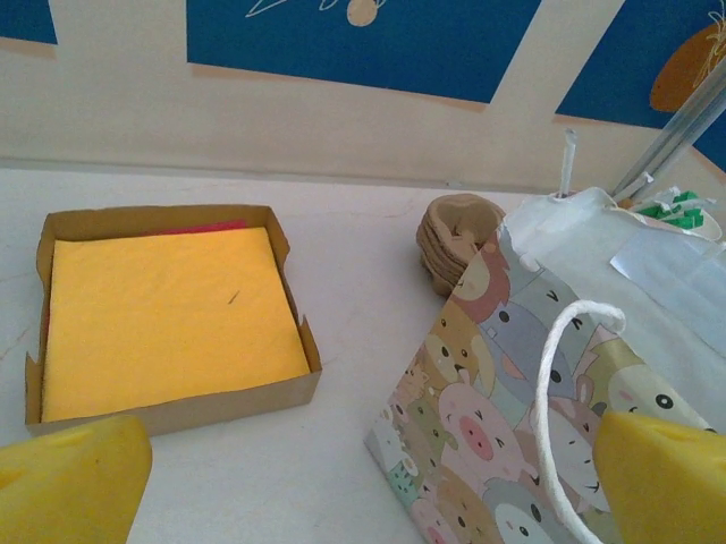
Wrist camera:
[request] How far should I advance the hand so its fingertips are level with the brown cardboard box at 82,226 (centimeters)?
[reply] Along where the gripper points, the separation between its tips and the brown cardboard box at 82,226 is 32.1 centimeters.
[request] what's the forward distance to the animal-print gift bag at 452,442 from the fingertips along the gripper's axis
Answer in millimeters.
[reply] The approach depth from the fingertips to the animal-print gift bag at 452,442 is about 133 millimeters.
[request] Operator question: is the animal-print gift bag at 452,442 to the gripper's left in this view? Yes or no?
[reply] No
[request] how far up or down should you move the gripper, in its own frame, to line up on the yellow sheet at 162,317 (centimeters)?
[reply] In gripper coordinates, the vertical correction needed to align with the yellow sheet at 162,317 is 13.9 centimeters down.
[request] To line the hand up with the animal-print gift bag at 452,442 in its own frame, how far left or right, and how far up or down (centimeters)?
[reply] To center the animal-print gift bag at 452,442 on the tool axis, the gripper moves 5.2 centimeters right and 14.2 centimeters down.
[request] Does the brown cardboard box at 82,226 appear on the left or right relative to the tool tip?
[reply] Horizontally, the brown cardboard box at 82,226 is offset from the gripper to the left.
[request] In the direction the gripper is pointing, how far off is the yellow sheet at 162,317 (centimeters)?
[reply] The yellow sheet at 162,317 lies ahead of the gripper tips, along the gripper axis, by 27.2 centimeters.
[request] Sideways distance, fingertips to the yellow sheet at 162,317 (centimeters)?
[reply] The side-to-side move that centers the gripper on the yellow sheet at 162,317 is 18.5 centimeters left.
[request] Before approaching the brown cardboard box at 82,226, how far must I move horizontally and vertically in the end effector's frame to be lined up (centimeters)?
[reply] To line the gripper up with the brown cardboard box at 82,226 in its own frame, it should move 26.8 centimeters left and 6.9 centimeters down.
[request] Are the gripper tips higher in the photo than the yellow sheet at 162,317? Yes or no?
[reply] No.
